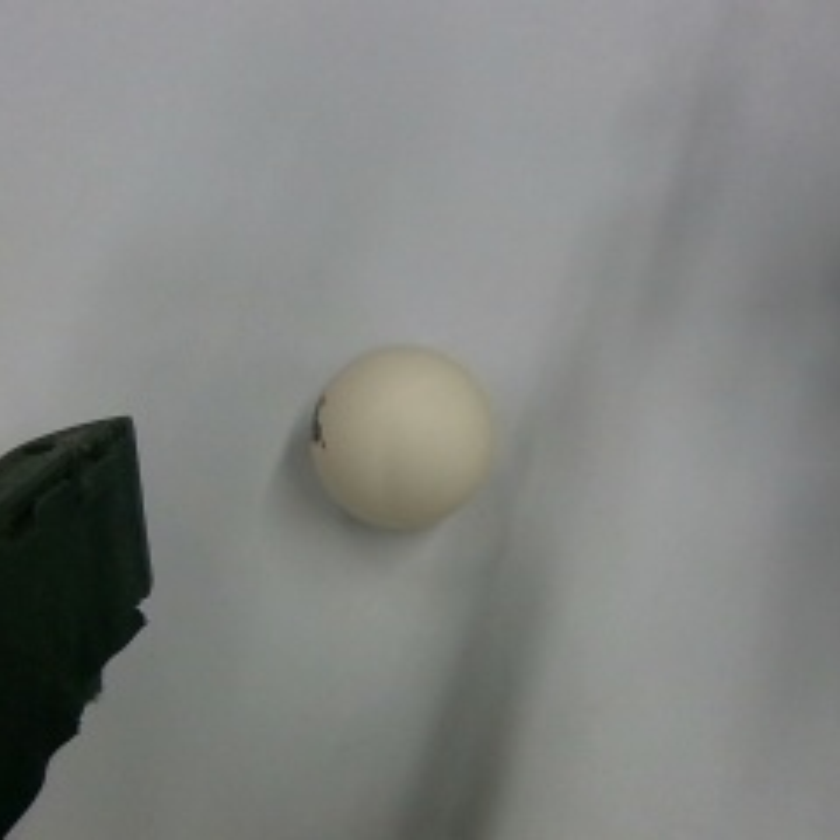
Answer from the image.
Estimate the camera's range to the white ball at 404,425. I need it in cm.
15.1cm
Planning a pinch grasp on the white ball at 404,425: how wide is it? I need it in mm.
37mm
